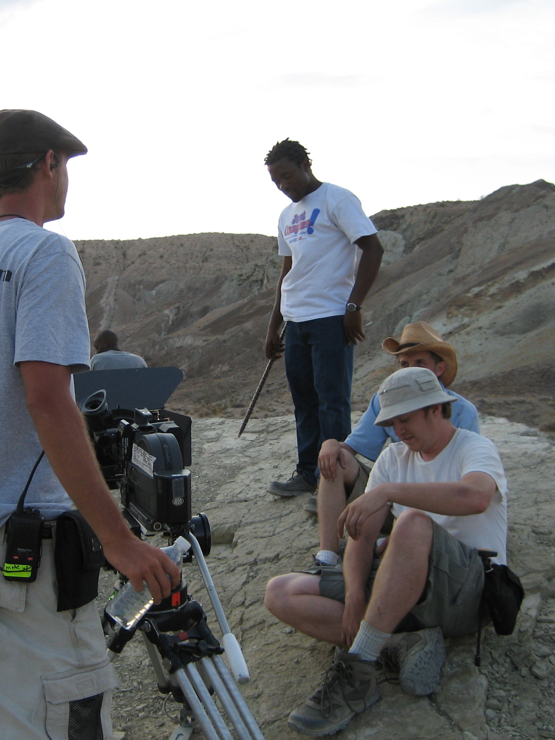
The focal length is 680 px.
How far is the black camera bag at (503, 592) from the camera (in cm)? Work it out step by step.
Edges: (495, 552), (503, 635)
Actual size ≈ 29.9 cm
Apparent size = sqrt((503 - 495)^2 + (635 - 552)^2) = 83 px
Distance = focal length * actual size / apparent size = 680 * 29.9 / 83 = 245.0 cm
